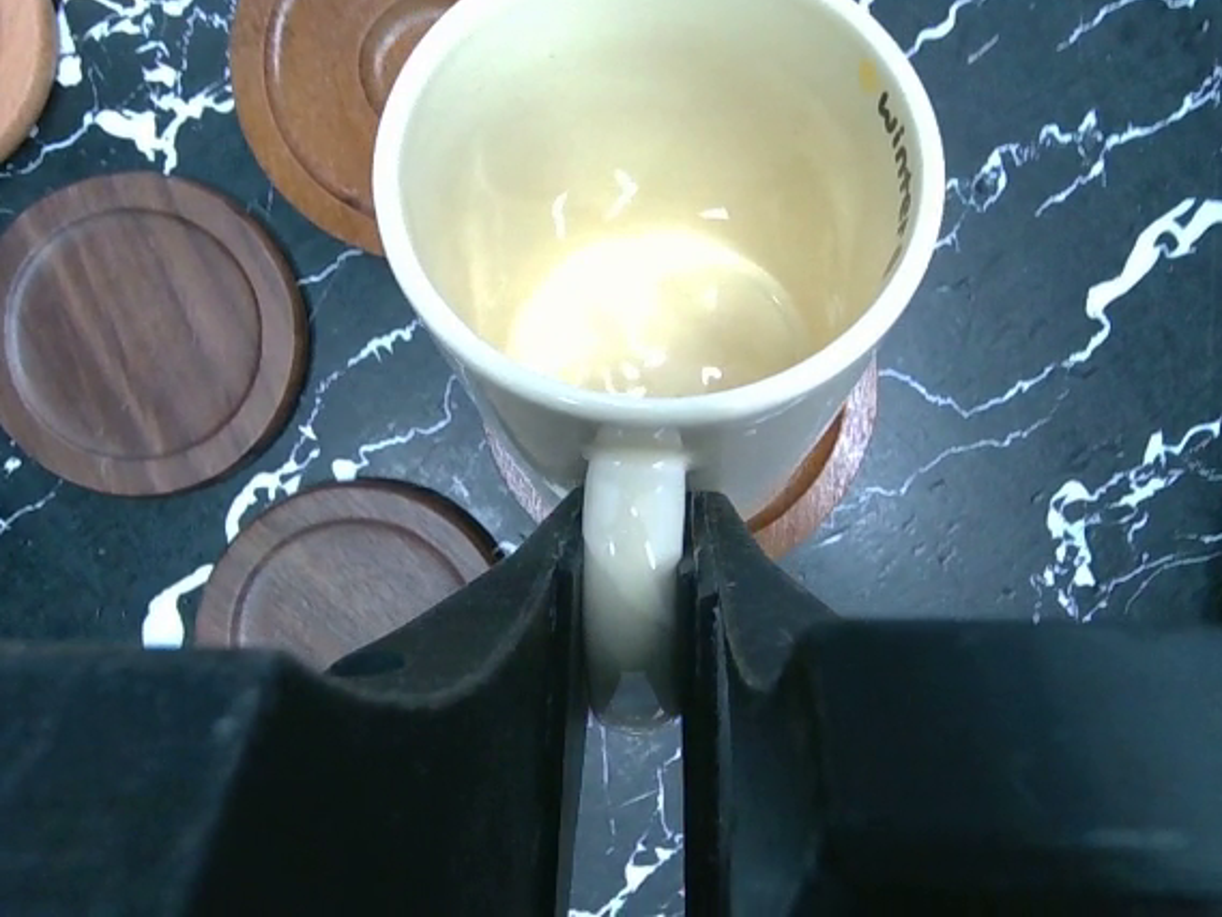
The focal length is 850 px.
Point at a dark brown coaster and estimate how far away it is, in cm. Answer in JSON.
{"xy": [155, 316], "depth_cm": 23.1}
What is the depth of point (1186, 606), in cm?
25.0
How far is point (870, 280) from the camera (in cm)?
13.3
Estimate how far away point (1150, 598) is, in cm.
25.0
